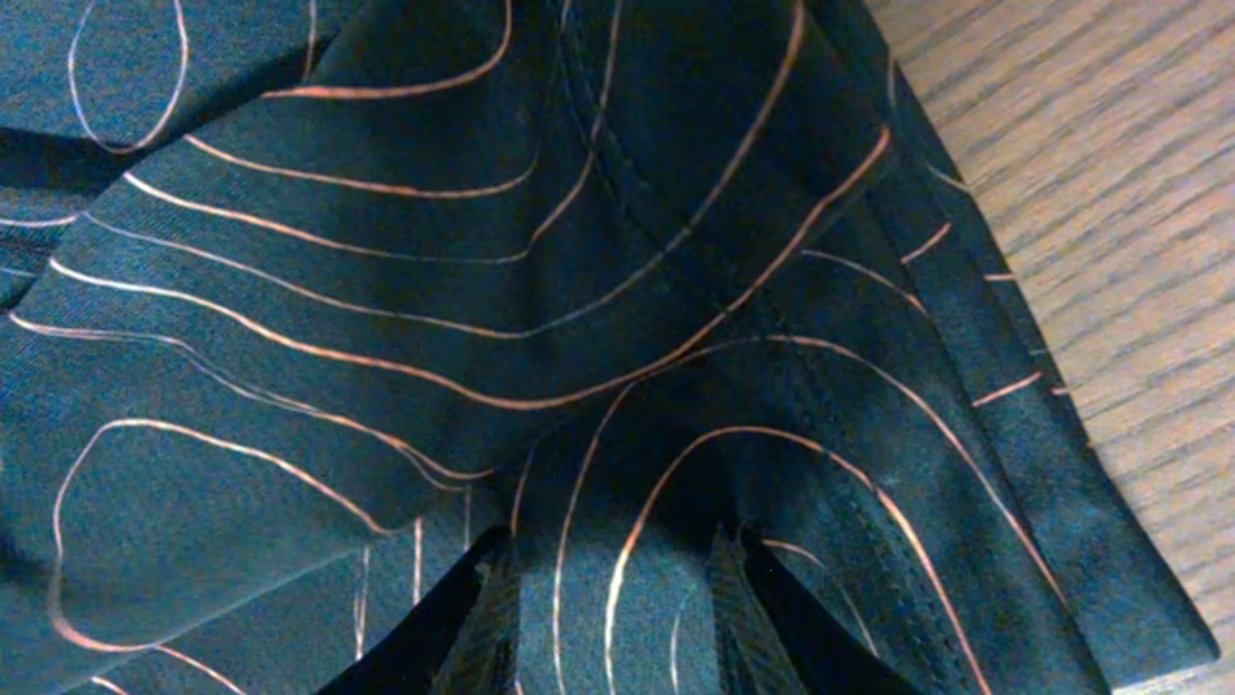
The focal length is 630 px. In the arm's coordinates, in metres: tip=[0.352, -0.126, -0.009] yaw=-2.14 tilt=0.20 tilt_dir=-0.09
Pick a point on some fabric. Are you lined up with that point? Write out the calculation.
Fabric: at (533, 267)
Going straight down, the gripper lands at: (610, 572)
Gap right in the image ≈ -0.012 m
Gap up in the image ≈ 0.046 m
Image right, in the arm's axes = (cos(yaw), sin(yaw)) = (cos(-2.14), sin(-2.14)) = (-0.539, -0.842)
Image up, in the arm's axes = (-sin(yaw), cos(yaw)) = (0.842, -0.539)
Move = gap right × image right + gap up × image up = -0.012 × (-0.539, -0.842) + 0.046 × (0.842, -0.539) = (0.045, -0.015) m
Target = tip + move = (0.352, -0.126) + (0.045, -0.015) = (0.397, -0.141) m
Distance to move = √(0.045² + (-0.015)²) = 0.047 m
Lined up (within 0.02 m)? 0.047 ≥ 0.02, so no
